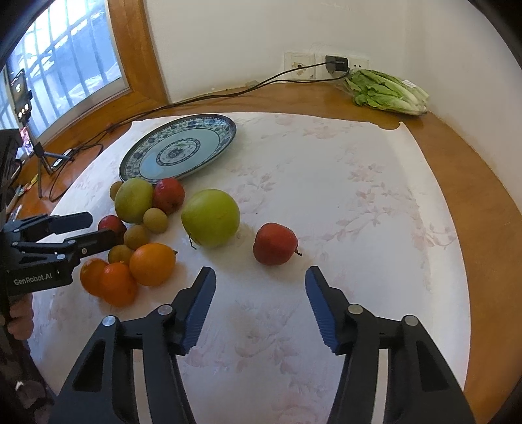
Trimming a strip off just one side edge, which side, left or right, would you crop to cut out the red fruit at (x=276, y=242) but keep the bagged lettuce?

Left.

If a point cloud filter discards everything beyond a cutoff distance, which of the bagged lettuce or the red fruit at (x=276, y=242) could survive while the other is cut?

The red fruit.

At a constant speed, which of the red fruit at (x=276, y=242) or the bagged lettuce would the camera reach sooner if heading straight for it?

The red fruit.

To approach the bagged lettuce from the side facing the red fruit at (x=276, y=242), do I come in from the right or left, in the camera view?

Left.

